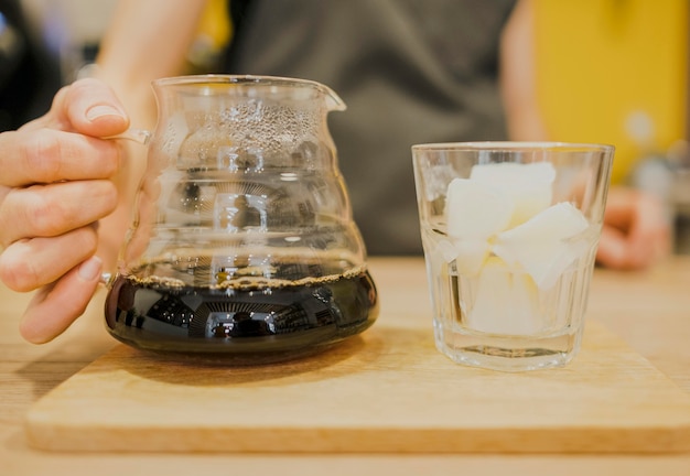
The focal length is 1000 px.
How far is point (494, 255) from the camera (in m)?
0.421
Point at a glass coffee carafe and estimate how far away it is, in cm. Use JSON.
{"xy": [240, 227], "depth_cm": 42.4}
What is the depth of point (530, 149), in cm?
43.0
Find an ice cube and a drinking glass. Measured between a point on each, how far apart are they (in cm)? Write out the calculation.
Ice cube: pixel (545, 244), depth ≈ 41.7 cm
Drinking glass: pixel (509, 246), depth ≈ 41.5 cm
Offset across the image ≈ 1.5 cm
Depth offset = 41.7 − 41.5 = 0.2 cm
Total distance = √(offset across the image² + depth offset²) = √(1.5² + 0.2²) = 1.5 cm
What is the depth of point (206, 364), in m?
0.420
